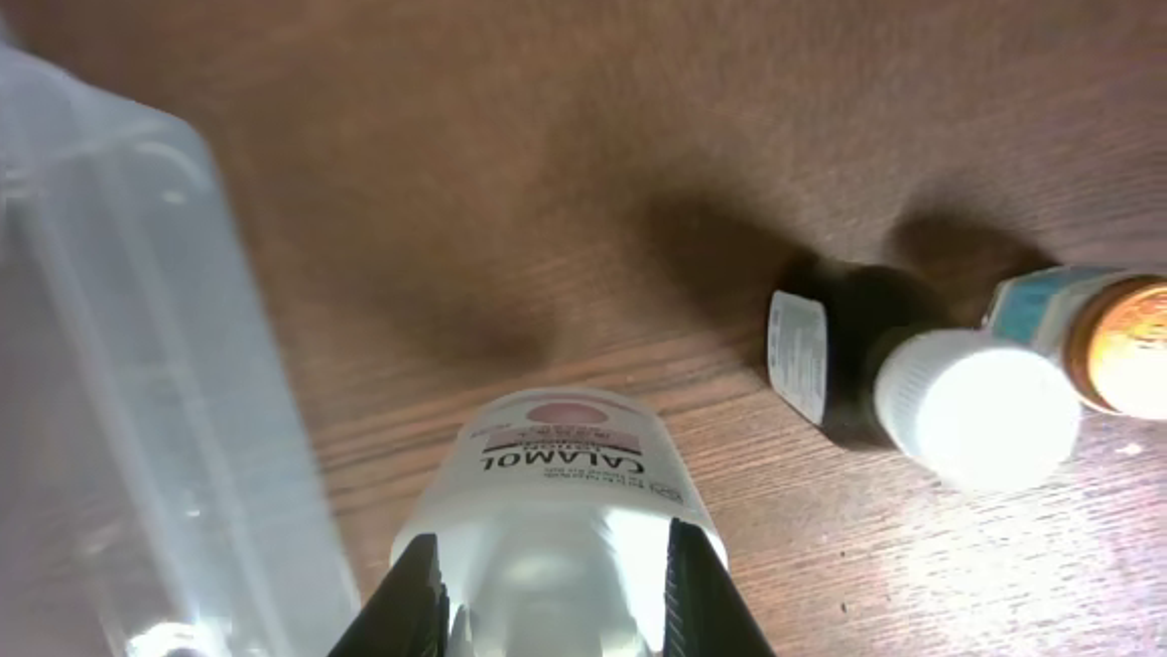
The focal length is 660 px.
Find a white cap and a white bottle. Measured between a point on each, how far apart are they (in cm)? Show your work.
White cap: pixel (976, 402), depth ≈ 12.6 cm
White bottle: pixel (555, 496), depth ≈ 9.4 cm
Gap in the image plane ≈ 8.5 cm
Depth gap = 12.6 - 9.4 = 3.2 cm
Total distance = √(gap in the image plane² + depth gap²) = √(8.5² + 3.2²) = 9.1 cm
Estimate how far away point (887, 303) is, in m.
0.165
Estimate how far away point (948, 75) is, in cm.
21.9
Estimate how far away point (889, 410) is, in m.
0.141
